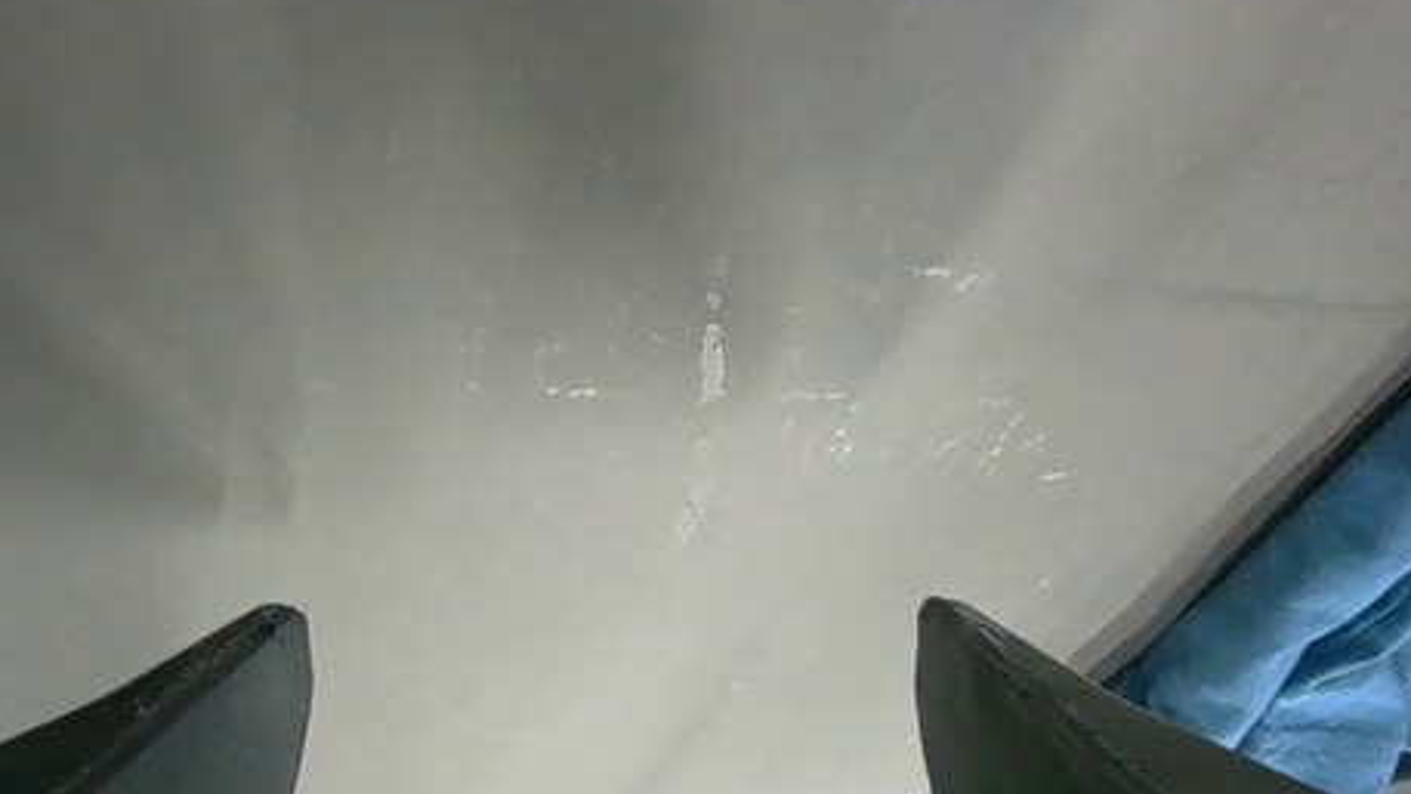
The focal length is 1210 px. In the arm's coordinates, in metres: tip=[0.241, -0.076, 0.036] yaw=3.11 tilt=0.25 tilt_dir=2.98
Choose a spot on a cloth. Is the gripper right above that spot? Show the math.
Cloth: at (1397, 622)
Where the gripper would land: (560, 468)
Gap right in the picture ≈ 0.167 m
Gap up in the picture ≈ -0.082 m
Picture right, in the arm's axes = (cos(yaw), sin(yaw)) = (cos(3.11), sin(3.11)) = (-1.000, 0.032)
Picture up, in the arm's axes = (-sin(yaw), cos(yaw)) = (-0.032, -1.000)
Move = gap right * picture right + gap up * picture up = 0.167 * (-1.000, 0.032) + (-0.082) * (-0.032, -1.000) = (-0.164, 0.087) m
Goal = tip + move = (0.241, -0.076) + (-0.164, 0.087) = (0.077, 0.011) m
Length of the move = sqrt((-0.164)^2 + 0.087^2) = 0.186 m
Lined up (within 0.02 m)? 0.186 >= 0.02, so no
